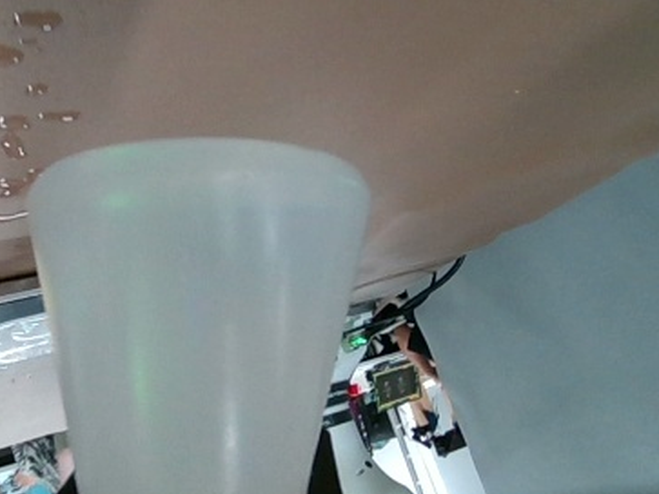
Operator: Guess how far the point at (46, 122) is from the lens. In centimetres, please. Tell me briefly.
Robot: I'd say 33.7cm.
Operator: Range to the point at (325, 28) in centimetres? Tell me briefly.
Robot: It's about 34.8cm away.
Operator: How far does the point at (325, 28) sit from the point at (111, 473) in centimetres? Tell me briefly.
Robot: Best guess: 27.6cm.
Operator: Find the depth of the point at (264, 80). In centimetres, please. Tell me briefly.
Robot: The depth is 37.7cm.
Operator: Check whether the point at (627, 414) lies at a greater depth than the point at (561, 162). Return a boolean.
Robot: True
Operator: Of the point at (639, 405) and the point at (111, 473), which sits deeper in the scene? Tell me briefly.
Robot: My answer is the point at (639, 405).
Operator: Based on this photo, what's the distance between the point at (639, 405) and the point at (627, 414) in centimetres? Tell me briefly.
Robot: Around 4.5cm.
